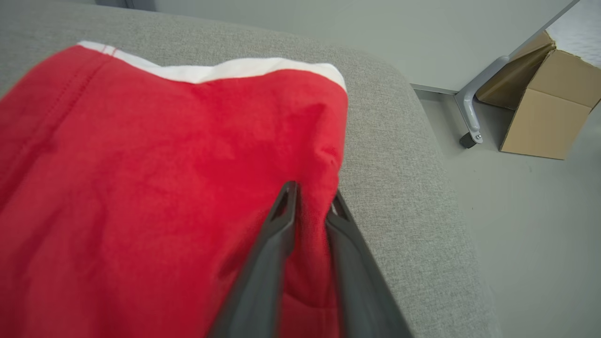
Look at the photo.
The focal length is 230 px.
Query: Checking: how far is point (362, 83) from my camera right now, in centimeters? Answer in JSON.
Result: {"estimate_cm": 20.0}
